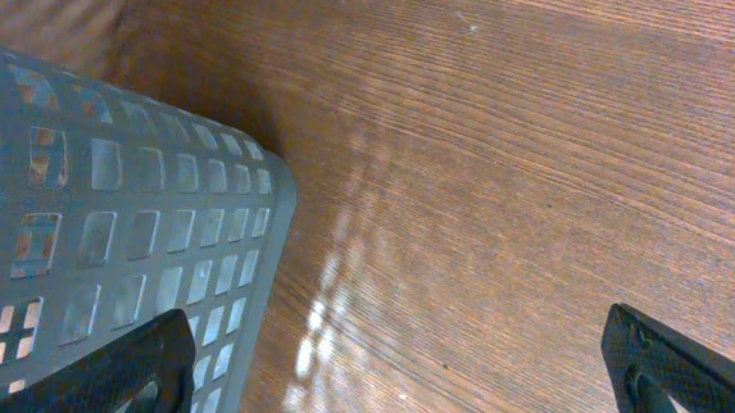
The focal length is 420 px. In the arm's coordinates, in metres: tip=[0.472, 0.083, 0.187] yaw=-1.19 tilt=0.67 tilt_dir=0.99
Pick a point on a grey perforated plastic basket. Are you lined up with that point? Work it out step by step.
Grey perforated plastic basket: pixel (141, 195)
Going straight down, the gripper lands at: (521, 258)
Gap right in the picture ≈ -0.153 m
Gap up in the picture ≈ 0.034 m
Picture right, in the arm's axes = (cos(yaw), sin(yaw)) = (cos(-1.19), sin(-1.19)) = (0.372, -0.928)
Picture up, in the arm's axes = (-sin(yaw), cos(yaw)) = (0.928, 0.372)
Move = gap right × picture right + gap up × picture up = -0.153 × (0.372, -0.928) + 0.034 × (0.928, 0.372) = (-0.025, 0.155) m
Target = tip + move = (0.472, 0.083) + (-0.025, 0.155) = (0.447, 0.238) m
Length of the move = √((-0.025)² + 0.155²) = 0.157 m
Lined up (within 0.02 m)? 0.157 ≥ 0.02, so no
